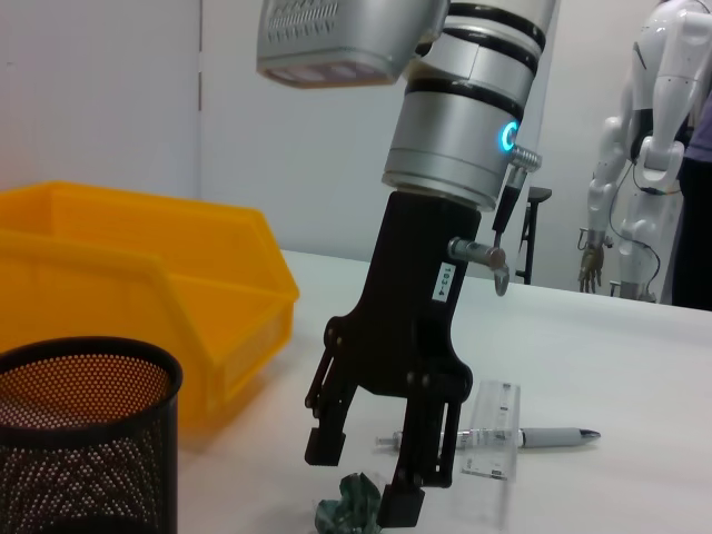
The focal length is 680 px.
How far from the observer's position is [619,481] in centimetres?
41.9

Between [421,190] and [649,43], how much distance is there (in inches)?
69.87

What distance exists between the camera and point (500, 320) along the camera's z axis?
26.21 inches

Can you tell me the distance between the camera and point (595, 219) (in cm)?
223.6

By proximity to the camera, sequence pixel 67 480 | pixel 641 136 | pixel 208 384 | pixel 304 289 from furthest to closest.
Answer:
pixel 641 136 → pixel 304 289 → pixel 208 384 → pixel 67 480

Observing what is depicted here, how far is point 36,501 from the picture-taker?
249mm

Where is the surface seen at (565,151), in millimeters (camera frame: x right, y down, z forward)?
(780, -426, 2446)

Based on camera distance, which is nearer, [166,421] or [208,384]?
[166,421]

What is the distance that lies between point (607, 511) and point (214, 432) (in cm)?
24.2

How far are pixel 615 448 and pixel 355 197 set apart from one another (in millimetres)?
453

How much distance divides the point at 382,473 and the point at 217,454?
10.1 cm

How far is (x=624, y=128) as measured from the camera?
6.661ft

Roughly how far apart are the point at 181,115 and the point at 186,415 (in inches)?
18.26

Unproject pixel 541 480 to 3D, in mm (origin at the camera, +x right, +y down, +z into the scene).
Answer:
(117, 128, 414)

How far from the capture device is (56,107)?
1.845 ft

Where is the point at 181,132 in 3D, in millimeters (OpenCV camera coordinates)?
(-192, -159, 787)

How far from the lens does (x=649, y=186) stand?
1797 millimetres

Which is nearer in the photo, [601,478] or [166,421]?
[166,421]

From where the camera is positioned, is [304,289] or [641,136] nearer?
[304,289]

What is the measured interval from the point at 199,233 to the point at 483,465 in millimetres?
267

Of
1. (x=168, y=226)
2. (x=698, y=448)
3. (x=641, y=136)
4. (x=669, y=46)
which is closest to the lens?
(x=698, y=448)

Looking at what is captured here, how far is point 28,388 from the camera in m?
0.304

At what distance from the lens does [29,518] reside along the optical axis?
0.251 meters
